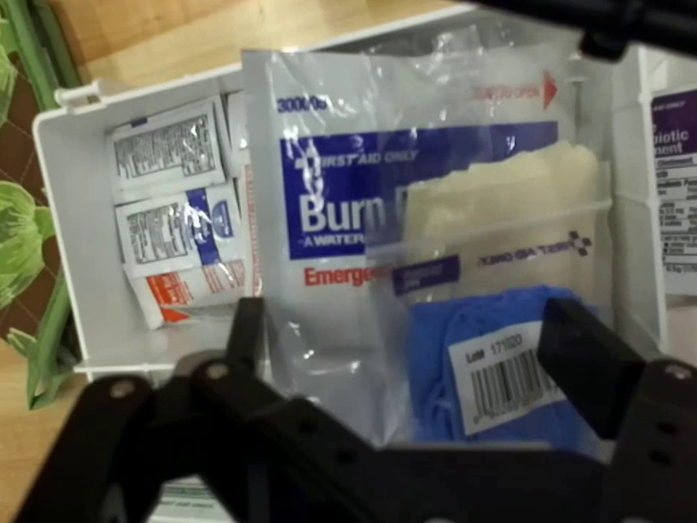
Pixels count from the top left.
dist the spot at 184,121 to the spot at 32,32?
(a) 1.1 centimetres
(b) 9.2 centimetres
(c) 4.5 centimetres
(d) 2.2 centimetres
b

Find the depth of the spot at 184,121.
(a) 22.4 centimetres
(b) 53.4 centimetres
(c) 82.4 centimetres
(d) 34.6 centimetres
a

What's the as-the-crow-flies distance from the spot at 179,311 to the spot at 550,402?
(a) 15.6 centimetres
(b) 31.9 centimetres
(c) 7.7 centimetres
a

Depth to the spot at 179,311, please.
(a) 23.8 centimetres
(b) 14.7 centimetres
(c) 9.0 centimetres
a

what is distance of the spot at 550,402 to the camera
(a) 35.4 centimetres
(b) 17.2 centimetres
b

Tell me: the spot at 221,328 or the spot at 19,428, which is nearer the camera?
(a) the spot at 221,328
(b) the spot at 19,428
a

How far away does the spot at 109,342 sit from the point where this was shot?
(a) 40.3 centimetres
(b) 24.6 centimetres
b

